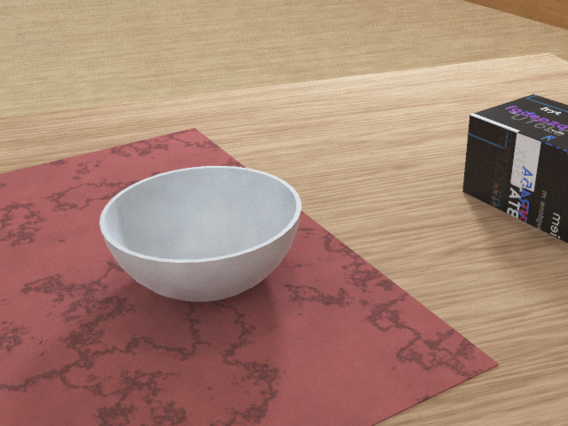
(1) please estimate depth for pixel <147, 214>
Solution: 50.2 centimeters.
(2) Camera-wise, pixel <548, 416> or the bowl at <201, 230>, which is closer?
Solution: Pixel <548, 416> is the nearer one.
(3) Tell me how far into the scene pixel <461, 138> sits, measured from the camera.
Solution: Looks like 67.7 centimeters.
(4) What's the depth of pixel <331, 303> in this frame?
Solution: Close to 45.2 centimeters.
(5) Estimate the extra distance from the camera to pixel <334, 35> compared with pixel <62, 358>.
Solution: Estimated 298.6 centimeters.
